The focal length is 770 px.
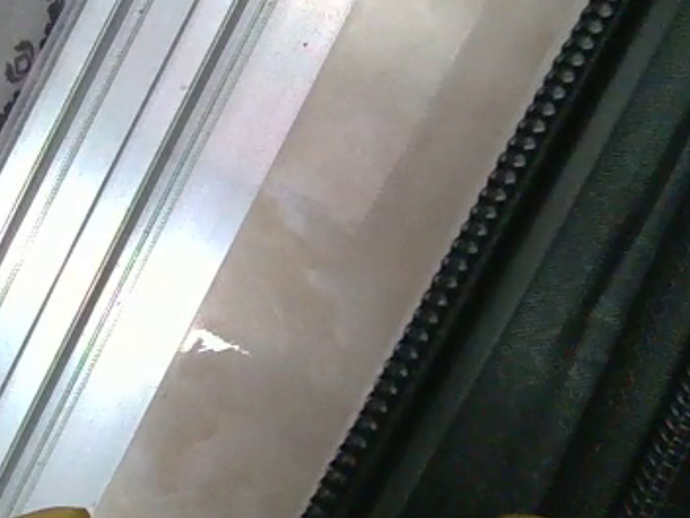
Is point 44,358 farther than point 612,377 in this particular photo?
Yes

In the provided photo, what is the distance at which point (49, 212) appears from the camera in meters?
0.209

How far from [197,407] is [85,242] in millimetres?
58

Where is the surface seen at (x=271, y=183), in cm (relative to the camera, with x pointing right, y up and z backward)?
(-1.8, 1.8, -18.8)

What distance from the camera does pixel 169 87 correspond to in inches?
8.19

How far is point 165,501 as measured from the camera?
0.183 meters

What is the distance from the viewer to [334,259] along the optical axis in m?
0.187

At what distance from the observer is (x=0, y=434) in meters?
0.201

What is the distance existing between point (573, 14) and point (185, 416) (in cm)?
13.5

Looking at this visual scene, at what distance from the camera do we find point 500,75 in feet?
0.622

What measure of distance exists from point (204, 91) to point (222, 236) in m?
0.040

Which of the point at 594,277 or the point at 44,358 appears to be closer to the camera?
the point at 594,277

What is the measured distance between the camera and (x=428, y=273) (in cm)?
18.8

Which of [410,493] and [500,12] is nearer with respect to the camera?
[410,493]

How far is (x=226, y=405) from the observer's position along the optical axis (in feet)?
0.605

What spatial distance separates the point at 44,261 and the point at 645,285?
0.539ft

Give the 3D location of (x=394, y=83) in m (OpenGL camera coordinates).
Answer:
(0.012, 0.042, -0.188)

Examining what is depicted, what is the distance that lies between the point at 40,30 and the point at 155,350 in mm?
98

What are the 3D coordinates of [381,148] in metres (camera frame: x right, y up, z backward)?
(0.008, 0.027, -0.188)

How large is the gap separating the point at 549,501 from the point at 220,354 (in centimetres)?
10.7

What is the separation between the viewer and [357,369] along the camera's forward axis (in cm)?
18.6
